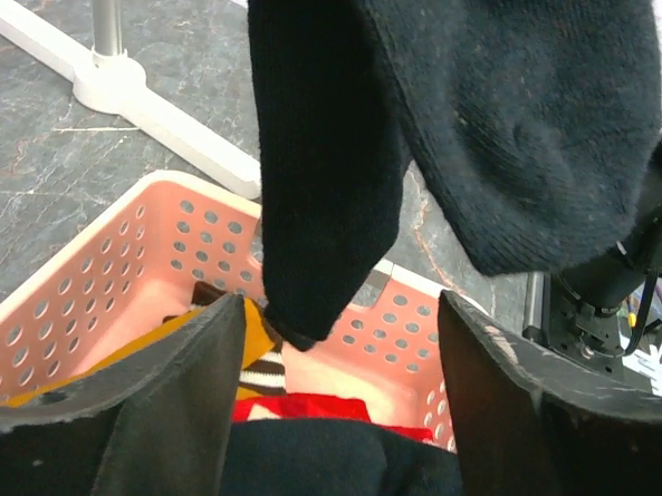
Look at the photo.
I'd like to know the distance between the spot at pixel 483,295 and the spot at pixel 586,168. Use millimetres.
Answer:
Around 339 mm
I'd like to know the distance between the spot at pixel 134,462 and the spot at pixel 625,109. Use millimetres.
Answer:
Around 104 mm
I'd like to know the distance between the spot at pixel 524,37 and the spot at pixel 413,23. Use millimetres.
Answer:
Around 29 mm
From this vantage point, how far off is the spot at pixel 625,109, in millimetres?
Answer:
Around 89 mm
Along the viewing direction, how far away is the spot at pixel 413,23, in millimetres?
Answer:
Around 70 mm
Where along the depth axis is the spot at pixel 363,332, counting from the camera, in millimetres?
Answer:
Around 299 mm
depth of the spot at pixel 483,295
Use millimetres.
Answer:
Around 413 mm
what is distance of the spot at pixel 134,462 to the camera
Use millimetres.
Answer:
Around 72 mm
